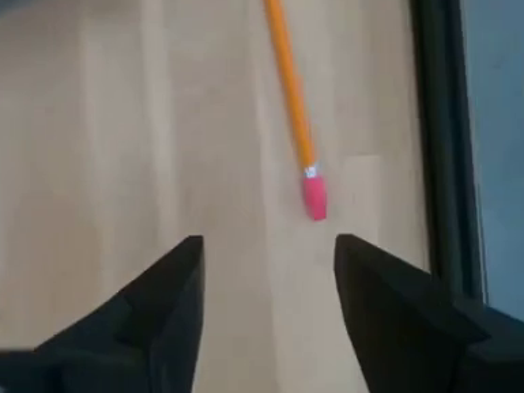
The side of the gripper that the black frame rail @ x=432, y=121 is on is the right.
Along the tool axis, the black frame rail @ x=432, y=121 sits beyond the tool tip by 15.8 cm.
